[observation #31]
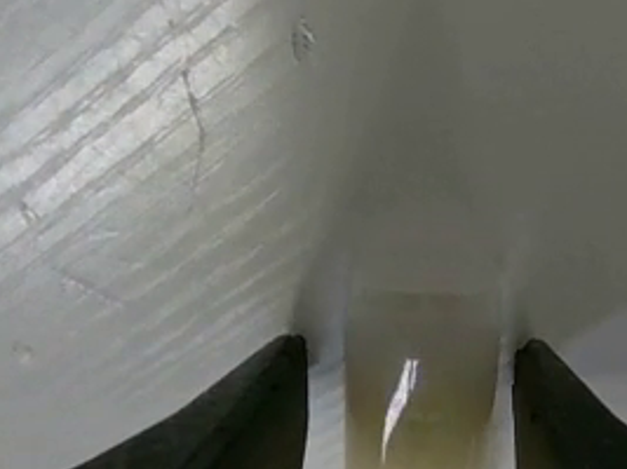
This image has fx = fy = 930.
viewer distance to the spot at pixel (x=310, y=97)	13.0 cm
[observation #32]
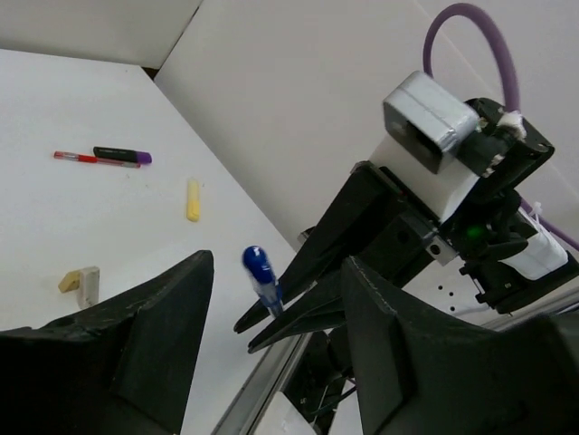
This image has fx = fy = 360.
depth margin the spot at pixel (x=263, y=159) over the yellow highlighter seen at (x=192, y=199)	20.1 cm
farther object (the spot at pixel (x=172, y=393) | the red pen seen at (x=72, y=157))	The red pen seen at (x=72, y=157)
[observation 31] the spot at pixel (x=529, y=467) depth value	12.2 cm
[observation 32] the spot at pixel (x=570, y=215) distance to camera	68.0 cm
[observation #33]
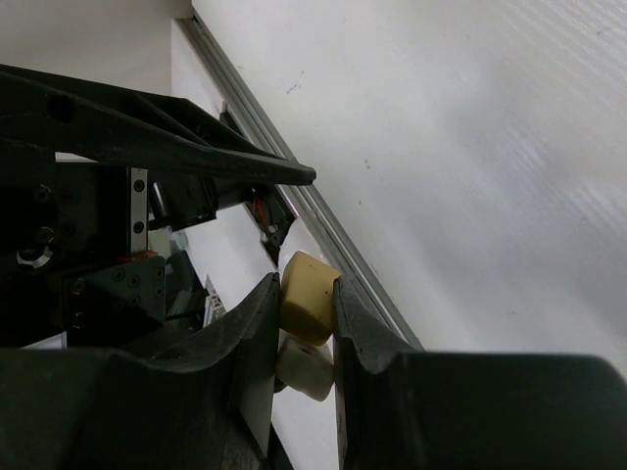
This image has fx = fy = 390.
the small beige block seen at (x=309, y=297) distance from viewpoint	13.2 cm
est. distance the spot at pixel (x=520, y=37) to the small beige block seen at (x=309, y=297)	18.1 cm
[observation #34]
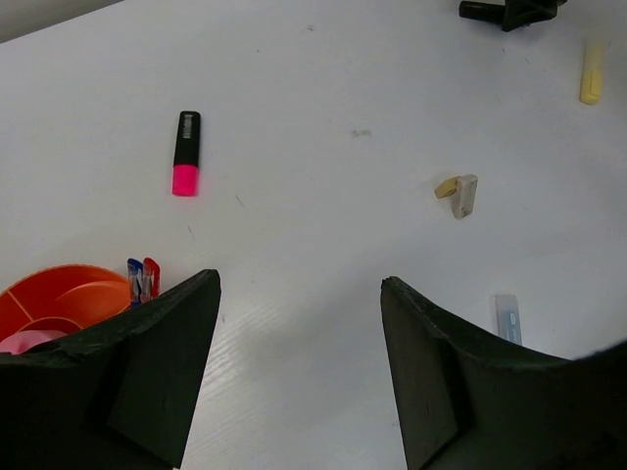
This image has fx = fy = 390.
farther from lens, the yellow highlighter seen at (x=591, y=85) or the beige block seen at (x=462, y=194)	The yellow highlighter
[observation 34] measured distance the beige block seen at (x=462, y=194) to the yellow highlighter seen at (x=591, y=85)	29.4 cm
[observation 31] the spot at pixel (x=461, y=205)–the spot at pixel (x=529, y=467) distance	3.9 cm
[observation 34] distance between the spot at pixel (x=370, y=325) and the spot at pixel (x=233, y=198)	21.1 cm
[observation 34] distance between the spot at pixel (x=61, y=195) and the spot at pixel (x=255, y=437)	33.3 cm
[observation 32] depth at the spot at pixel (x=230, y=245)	73.1 cm
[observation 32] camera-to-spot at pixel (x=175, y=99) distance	96.1 cm
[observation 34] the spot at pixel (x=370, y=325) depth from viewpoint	42.4 cm
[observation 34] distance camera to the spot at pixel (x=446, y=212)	47.0 cm
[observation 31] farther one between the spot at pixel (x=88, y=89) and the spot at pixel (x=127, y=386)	The spot at pixel (x=127, y=386)
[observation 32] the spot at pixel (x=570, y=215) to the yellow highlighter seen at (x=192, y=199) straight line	74.1 cm
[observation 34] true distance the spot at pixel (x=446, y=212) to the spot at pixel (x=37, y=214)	46.5 cm
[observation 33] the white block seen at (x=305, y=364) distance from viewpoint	12.2 cm
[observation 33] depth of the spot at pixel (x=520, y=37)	20.2 cm
